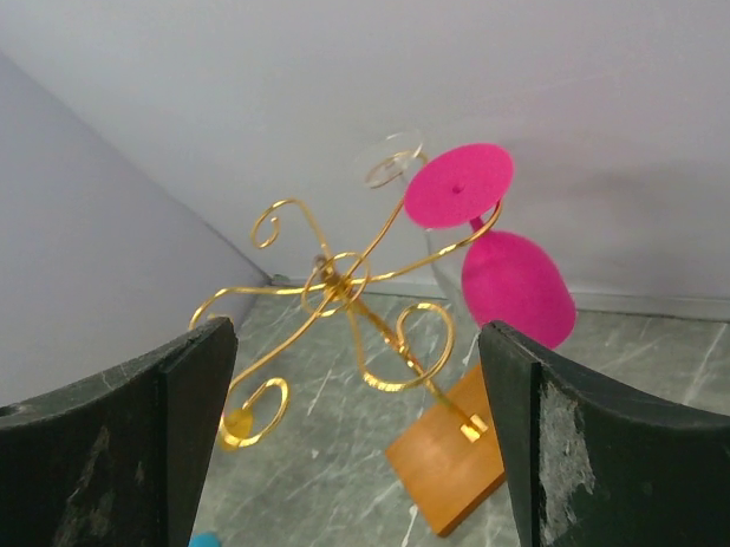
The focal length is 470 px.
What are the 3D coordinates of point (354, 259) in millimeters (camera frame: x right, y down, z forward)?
(-17, -24, 784)

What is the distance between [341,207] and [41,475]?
0.616 m

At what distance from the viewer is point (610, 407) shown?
0.253 ft

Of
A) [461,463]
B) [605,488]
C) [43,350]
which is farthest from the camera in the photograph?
[43,350]

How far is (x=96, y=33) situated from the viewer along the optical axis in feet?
1.812

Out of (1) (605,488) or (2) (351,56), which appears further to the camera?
(2) (351,56)

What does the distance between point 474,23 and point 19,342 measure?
0.740 m

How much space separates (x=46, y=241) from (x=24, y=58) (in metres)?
0.259

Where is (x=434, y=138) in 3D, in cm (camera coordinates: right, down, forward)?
(7.2, -14.1, 48.3)

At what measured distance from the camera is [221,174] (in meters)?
0.722

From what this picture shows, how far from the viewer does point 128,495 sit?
0.276ft

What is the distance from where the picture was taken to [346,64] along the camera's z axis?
1.463 ft

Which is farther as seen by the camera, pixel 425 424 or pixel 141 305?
pixel 141 305

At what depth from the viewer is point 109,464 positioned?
0.078 meters

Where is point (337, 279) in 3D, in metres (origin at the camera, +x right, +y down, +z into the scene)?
(-0.020, 0.004, 0.336)

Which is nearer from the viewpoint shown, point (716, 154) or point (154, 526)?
point (154, 526)

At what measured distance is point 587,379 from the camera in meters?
0.094

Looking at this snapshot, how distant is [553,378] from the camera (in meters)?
0.094

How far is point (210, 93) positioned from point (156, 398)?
54.9cm

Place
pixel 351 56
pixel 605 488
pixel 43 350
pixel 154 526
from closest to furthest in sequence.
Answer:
pixel 605 488, pixel 154 526, pixel 351 56, pixel 43 350

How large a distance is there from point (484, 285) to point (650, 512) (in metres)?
0.285

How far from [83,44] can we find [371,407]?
23.64 inches

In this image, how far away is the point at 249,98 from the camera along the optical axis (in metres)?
0.546
